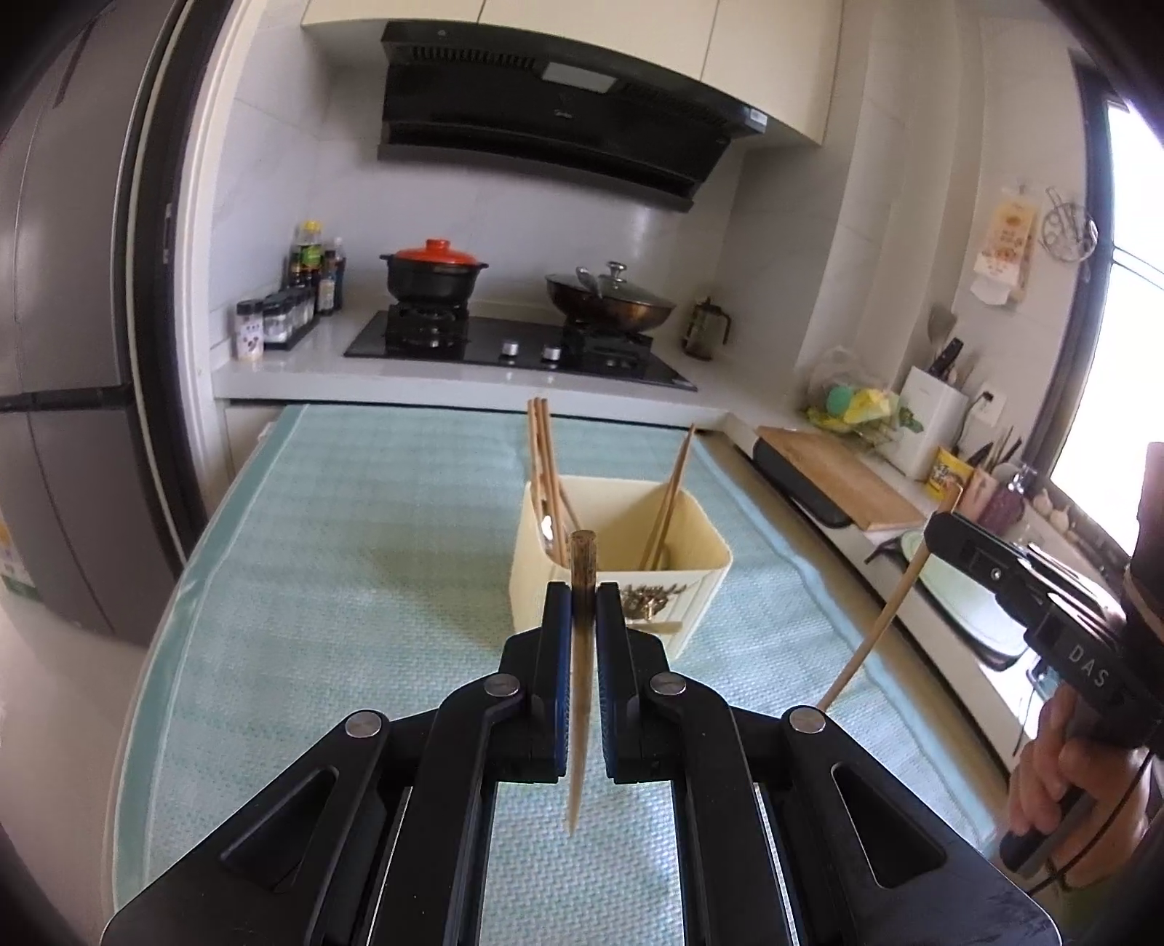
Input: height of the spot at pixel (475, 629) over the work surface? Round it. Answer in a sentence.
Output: Its height is 0 inches.
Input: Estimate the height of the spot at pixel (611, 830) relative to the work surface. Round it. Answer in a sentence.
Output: Its height is 0 inches.
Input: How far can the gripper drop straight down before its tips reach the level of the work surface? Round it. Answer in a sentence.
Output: The tips are 9 inches up.
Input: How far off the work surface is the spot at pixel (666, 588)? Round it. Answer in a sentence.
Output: It's 4 inches up.
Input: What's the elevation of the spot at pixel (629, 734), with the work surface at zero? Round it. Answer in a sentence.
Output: It's 10 inches up.
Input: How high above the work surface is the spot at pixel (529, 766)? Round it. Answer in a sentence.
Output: It's 10 inches up.
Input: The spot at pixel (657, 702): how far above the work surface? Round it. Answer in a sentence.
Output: It's 10 inches up.
